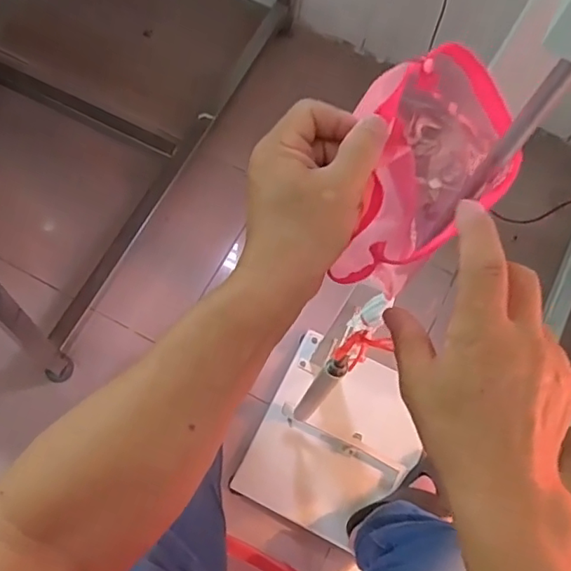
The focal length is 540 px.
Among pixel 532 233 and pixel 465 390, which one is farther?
pixel 532 233

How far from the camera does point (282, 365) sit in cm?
119.3

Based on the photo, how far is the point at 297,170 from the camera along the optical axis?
33.4 cm

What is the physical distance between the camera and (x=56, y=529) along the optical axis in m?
0.269

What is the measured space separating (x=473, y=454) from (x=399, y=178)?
0.243 m

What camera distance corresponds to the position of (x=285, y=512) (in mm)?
1057

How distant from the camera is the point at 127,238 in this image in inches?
47.34

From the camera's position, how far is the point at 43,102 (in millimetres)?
1533

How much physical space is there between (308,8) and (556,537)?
156.3cm

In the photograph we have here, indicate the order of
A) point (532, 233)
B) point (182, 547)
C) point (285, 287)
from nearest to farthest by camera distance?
point (285, 287), point (182, 547), point (532, 233)

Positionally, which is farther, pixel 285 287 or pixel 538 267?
pixel 538 267

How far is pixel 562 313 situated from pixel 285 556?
75.3 cm

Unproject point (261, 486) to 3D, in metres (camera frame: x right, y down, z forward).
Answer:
(-0.054, 0.411, 1.064)

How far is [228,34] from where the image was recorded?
172.1 cm

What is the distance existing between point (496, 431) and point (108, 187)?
165.3 cm

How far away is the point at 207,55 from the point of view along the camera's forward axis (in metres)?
1.727

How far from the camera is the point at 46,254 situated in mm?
1648

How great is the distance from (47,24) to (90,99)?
215 millimetres

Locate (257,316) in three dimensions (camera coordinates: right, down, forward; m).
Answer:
(-0.019, 0.020, 0.325)

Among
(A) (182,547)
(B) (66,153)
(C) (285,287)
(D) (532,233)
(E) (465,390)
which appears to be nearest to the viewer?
(E) (465,390)

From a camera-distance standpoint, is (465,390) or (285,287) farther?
(285,287)

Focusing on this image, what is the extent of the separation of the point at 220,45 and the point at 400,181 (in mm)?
1448

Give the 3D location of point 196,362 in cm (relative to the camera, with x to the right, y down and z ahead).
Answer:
(-5.5, 4.7, 31.5)
